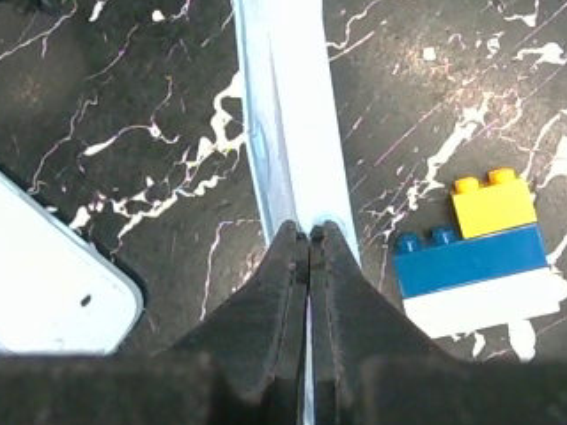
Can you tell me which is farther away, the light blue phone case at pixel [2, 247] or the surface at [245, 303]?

light blue phone case at pixel [2, 247]

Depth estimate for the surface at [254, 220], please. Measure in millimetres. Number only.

345

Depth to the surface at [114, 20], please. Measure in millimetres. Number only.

349

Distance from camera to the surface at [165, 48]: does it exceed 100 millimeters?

Yes

